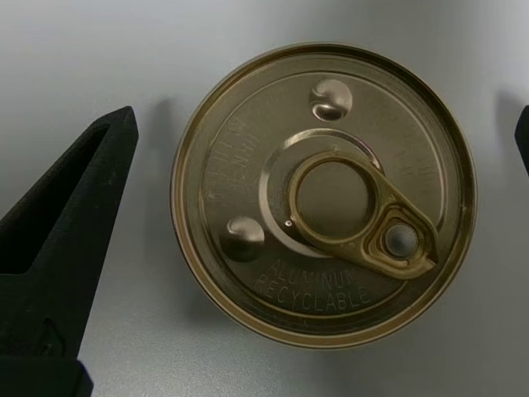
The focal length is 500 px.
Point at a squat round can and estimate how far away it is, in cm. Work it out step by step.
Pixel: (324, 180)
Edges: (171, 195), (474, 195)
Size in the image = 474 - 171 = 303 px
Real size ≈ 6.8 cm
Distance from the camera = focal length × real size / size in the image = 500 × 6.8 / 303 = 11.2 cm
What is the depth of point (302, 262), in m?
0.111
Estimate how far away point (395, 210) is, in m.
0.112
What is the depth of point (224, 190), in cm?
11.2
